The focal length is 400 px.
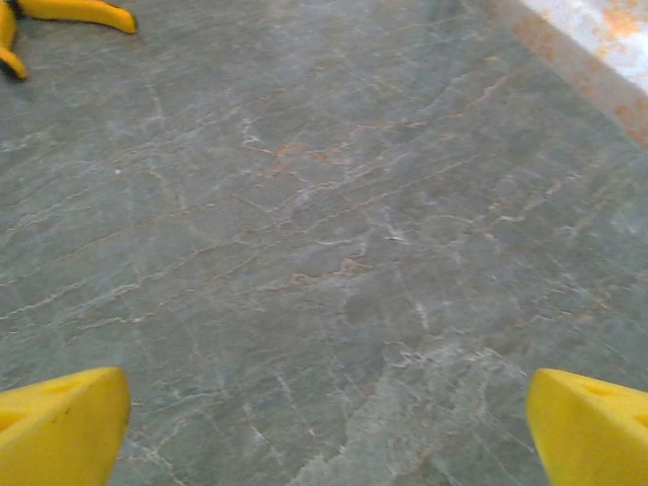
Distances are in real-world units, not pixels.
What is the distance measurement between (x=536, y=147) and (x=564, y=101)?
5.8 centimetres

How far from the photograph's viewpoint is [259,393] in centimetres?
14.2

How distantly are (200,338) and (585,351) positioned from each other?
0.152 m

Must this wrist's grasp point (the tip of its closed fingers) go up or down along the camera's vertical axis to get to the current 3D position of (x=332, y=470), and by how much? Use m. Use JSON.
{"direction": "down", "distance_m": 0.040}

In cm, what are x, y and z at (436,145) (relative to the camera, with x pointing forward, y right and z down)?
(22.9, 6.3, -5.5)

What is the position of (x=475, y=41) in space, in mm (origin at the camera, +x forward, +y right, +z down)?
(305, 114, -154)

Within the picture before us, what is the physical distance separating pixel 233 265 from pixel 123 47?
8.49 inches

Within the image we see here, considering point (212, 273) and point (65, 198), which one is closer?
point (212, 273)

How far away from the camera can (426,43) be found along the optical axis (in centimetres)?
30.1

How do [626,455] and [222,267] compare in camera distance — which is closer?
[626,455]

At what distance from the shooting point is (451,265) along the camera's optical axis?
0.178m

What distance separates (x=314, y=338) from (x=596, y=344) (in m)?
0.113

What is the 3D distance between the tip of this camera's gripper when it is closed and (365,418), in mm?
54

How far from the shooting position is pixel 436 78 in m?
0.271

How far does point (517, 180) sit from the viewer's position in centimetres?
21.3

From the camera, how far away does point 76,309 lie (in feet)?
0.525

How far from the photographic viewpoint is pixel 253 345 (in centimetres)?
15.3

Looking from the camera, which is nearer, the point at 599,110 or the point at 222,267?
the point at 222,267

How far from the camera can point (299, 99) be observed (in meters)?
0.251

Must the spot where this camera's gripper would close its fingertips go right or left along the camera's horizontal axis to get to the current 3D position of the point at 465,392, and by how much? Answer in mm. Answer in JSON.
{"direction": "right", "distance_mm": 50}

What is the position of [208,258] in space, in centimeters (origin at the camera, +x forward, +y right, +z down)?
(17.7, -5.4, 0.8)

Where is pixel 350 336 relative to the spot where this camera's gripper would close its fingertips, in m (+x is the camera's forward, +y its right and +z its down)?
(0.063, 0.009, 0.003)

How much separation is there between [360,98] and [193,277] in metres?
0.157

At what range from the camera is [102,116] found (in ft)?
0.772

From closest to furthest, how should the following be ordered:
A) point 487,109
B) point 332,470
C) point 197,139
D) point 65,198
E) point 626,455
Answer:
point 626,455
point 332,470
point 65,198
point 197,139
point 487,109

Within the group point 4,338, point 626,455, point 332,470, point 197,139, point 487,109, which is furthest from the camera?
point 487,109

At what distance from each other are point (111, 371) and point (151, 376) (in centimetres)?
6.4
